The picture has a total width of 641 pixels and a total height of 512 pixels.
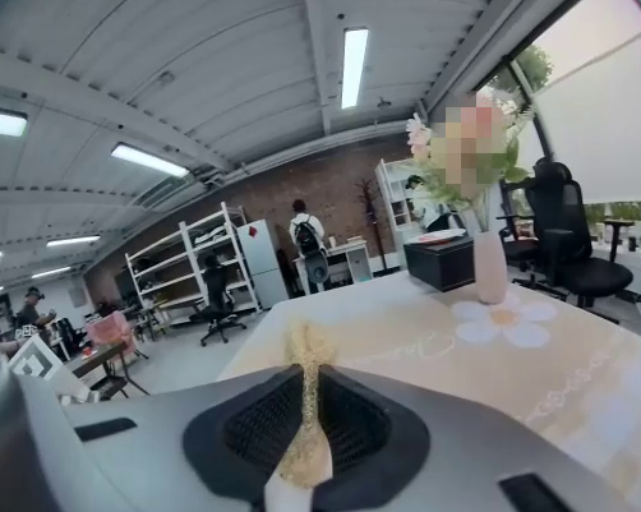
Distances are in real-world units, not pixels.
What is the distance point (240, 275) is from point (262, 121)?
8.066ft

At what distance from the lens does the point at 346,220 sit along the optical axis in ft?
10.609

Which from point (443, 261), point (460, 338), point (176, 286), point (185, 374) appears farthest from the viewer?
point (176, 286)

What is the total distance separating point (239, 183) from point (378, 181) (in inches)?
97.91

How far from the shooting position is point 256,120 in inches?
93.44

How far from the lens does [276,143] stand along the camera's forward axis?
3.099 m

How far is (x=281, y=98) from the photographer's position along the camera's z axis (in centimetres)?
211.5

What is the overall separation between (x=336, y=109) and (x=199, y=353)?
12.693ft

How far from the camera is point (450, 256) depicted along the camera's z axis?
36.4 centimetres

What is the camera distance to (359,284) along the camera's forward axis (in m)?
0.619

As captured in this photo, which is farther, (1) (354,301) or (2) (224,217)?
(2) (224,217)

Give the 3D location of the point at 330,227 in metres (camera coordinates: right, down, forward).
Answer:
(0.162, -0.479, 3.262)

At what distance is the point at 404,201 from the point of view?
3.004 m

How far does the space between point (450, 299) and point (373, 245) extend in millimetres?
2973

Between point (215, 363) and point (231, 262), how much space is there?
68.31 inches

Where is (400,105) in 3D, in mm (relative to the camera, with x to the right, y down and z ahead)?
(1337, -2533, 2681)

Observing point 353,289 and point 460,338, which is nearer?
point 460,338

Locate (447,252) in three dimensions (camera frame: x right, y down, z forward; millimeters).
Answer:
(266, -11, 364)

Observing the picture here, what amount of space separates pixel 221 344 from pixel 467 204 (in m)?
2.642

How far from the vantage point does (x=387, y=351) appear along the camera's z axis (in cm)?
25.2

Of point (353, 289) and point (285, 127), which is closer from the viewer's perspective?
point (353, 289)

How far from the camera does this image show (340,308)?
0.464 meters

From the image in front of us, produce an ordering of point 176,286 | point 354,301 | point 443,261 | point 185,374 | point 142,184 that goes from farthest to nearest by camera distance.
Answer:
point 176,286, point 142,184, point 185,374, point 354,301, point 443,261
